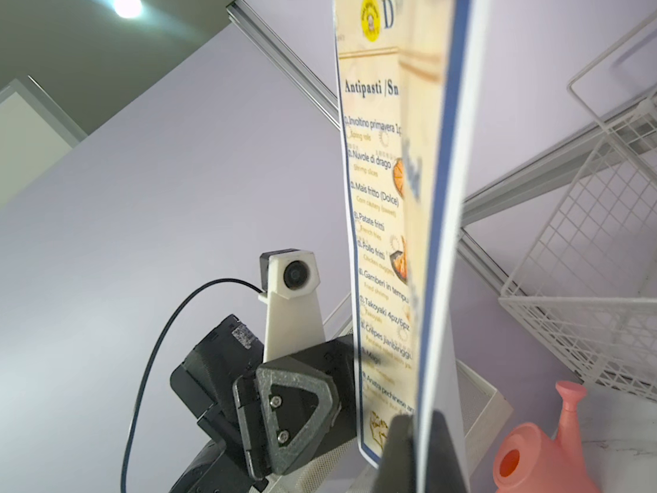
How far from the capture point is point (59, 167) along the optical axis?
752mm

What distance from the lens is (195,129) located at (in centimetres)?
75.8

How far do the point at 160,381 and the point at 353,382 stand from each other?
50.6 centimetres

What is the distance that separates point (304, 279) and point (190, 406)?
0.156 meters

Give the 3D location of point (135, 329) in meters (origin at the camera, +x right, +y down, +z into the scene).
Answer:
(-0.295, 0.119, 0.730)

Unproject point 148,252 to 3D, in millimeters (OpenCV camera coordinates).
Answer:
(-285, 4, 741)

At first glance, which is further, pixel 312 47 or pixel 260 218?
pixel 260 218

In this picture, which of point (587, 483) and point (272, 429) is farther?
point (587, 483)

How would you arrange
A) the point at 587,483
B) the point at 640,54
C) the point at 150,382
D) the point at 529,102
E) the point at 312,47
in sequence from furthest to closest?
the point at 150,382, the point at 312,47, the point at 587,483, the point at 529,102, the point at 640,54

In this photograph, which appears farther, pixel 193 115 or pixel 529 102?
pixel 193 115

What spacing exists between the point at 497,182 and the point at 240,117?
48.7 centimetres

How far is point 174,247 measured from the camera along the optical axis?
741 mm

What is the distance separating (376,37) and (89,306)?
0.733 meters

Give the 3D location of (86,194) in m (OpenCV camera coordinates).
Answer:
(-0.384, -0.085, 0.749)

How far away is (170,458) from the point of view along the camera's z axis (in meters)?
0.710

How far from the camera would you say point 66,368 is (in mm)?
726

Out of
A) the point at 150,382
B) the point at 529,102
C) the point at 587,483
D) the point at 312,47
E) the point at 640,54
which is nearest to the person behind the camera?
the point at 640,54

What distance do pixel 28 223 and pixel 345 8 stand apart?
0.770m

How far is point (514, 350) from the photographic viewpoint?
725 millimetres

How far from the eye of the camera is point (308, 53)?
681 mm

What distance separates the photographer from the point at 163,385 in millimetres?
720

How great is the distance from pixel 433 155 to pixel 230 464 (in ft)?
1.226

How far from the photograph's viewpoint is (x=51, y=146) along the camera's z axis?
0.918 m
